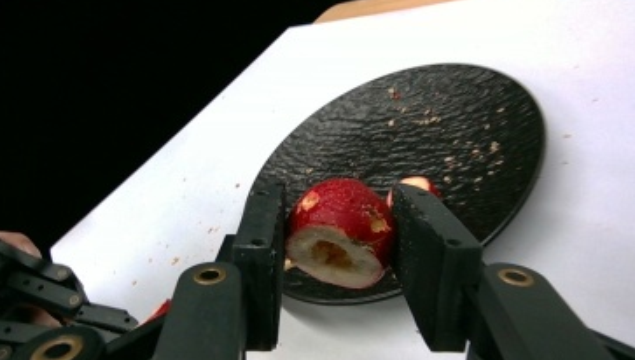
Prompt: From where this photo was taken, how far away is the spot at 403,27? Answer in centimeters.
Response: Somewhere near 42.6 centimeters.

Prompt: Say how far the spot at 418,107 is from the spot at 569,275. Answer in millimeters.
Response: Around 157 millimeters, point to point.

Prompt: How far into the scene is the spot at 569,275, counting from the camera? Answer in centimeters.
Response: I'd say 17.1 centimeters.

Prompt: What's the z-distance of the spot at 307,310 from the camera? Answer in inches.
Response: Looks like 9.1 inches.

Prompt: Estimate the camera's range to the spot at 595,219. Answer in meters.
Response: Approximately 0.182 meters.

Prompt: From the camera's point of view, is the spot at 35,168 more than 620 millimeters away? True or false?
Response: True.

